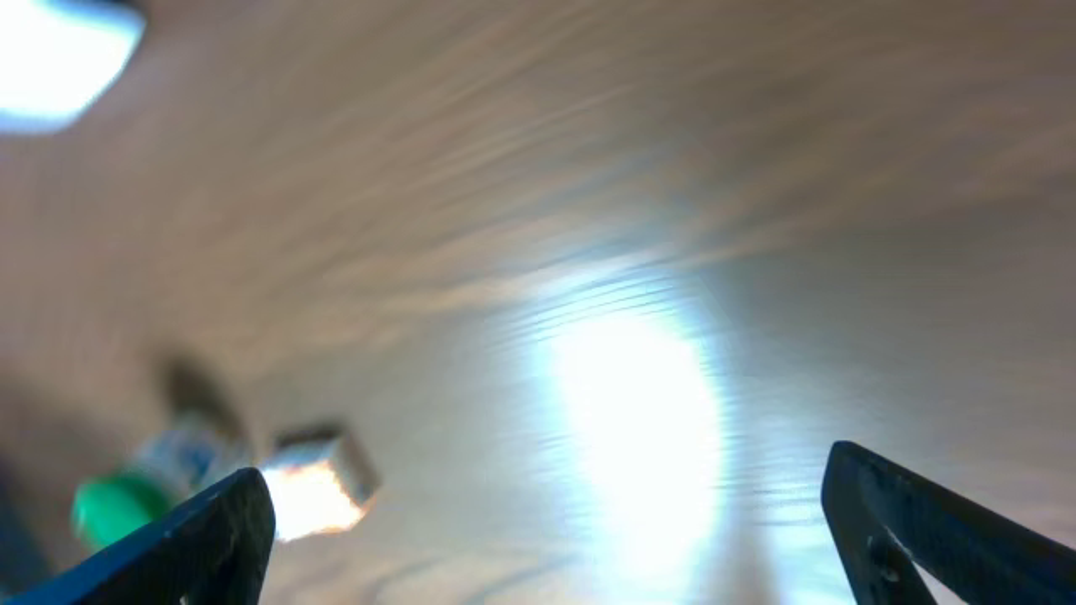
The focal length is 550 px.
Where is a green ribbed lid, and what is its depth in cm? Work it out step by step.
Pixel: (121, 501)
Opposite edges: (74, 525), (156, 484)
Apparent size = √((156 − 74)² + (525 − 484)²) = 92 px
True size ≈ 6.2 cm
Depth = focal length × true size / apparent size = 550 × 6.2 / 92 = 37.1 cm
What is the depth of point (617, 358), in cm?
29.8
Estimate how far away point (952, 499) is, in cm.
7.1
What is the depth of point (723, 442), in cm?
30.1
